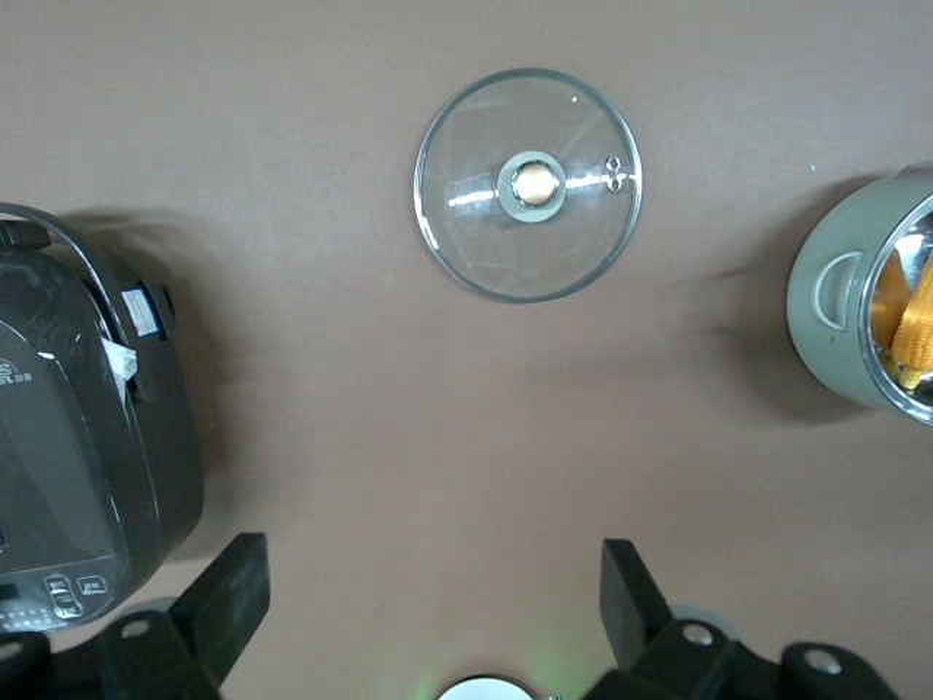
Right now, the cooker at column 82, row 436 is 42 centimetres from the gripper tips.
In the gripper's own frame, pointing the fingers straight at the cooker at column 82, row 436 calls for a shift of 30 centimetres left and 3 centimetres down.
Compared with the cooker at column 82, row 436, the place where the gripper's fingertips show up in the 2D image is lower.
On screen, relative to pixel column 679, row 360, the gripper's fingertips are lower.
